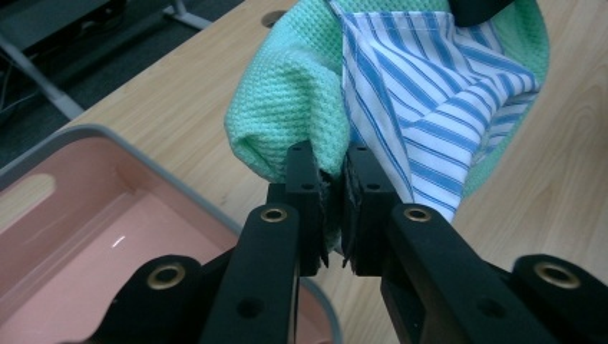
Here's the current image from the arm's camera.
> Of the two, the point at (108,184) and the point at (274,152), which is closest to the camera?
The point at (274,152)
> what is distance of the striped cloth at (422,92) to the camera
116 millimeters
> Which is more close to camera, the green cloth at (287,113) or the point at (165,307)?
The point at (165,307)
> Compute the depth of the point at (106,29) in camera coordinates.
1740 millimeters
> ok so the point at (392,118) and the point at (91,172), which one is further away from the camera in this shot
The point at (91,172)
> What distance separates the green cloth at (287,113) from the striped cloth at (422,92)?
52 millimeters
